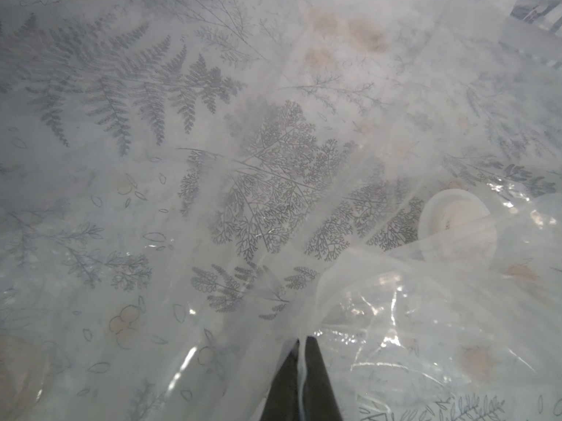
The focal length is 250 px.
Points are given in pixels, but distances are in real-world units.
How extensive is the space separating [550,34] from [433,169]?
0.774 ft

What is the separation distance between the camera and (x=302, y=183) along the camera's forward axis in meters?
0.154

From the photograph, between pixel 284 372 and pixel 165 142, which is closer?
pixel 284 372

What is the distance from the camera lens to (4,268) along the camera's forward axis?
0.392ft

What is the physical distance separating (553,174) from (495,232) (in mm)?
96

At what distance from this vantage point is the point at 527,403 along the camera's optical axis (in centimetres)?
13.1

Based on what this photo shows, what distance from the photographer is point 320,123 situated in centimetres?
17.1

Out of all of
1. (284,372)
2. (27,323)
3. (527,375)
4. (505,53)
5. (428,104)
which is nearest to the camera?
(284,372)

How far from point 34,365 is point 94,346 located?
0.022 metres

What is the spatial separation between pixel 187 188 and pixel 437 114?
0.197 metres

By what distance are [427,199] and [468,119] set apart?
91mm

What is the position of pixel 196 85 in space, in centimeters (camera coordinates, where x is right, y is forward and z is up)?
(-5.5, 16.5, 7.7)

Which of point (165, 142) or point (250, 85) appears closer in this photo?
point (165, 142)

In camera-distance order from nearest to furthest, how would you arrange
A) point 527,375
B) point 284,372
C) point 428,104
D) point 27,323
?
point 284,372, point 27,323, point 527,375, point 428,104

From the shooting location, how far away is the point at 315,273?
0.453 ft

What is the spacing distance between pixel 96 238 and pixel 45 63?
110mm

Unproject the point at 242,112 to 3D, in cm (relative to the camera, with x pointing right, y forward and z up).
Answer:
(-2.5, 16.4, 6.1)

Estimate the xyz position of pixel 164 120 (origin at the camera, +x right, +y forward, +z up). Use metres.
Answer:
(-0.070, 0.154, 0.052)

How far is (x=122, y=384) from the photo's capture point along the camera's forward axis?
11.2 centimetres

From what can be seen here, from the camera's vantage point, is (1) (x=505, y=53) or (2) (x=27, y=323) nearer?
(2) (x=27, y=323)

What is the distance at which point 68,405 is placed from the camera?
10.8 centimetres

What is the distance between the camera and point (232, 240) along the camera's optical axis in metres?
0.137

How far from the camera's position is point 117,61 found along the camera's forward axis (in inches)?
6.35
